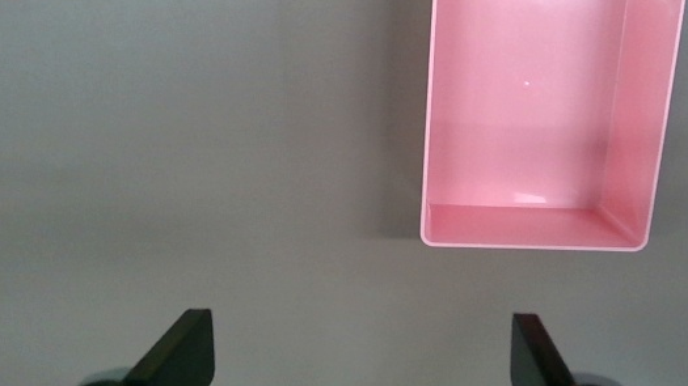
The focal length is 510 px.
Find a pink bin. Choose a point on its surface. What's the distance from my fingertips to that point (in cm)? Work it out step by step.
Where the fingertips would meet: at (366, 322), depth ≈ 16.4 cm
Pink bin: at (645, 84), depth ≈ 54.3 cm
Forward = object depth - fingertip depth = 54.3 - 16.4 = 37.9 cm
Right of the fingertips ≈ 27.4 cm
Down from the fingertips ≈ -11.8 cm
Distance = √(forward² + right² + down²) = √(37.9² + 27.4² + (-11.8)²) = 48.2 cm
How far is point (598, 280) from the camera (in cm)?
65.1
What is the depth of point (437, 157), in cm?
61.4
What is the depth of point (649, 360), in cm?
67.8
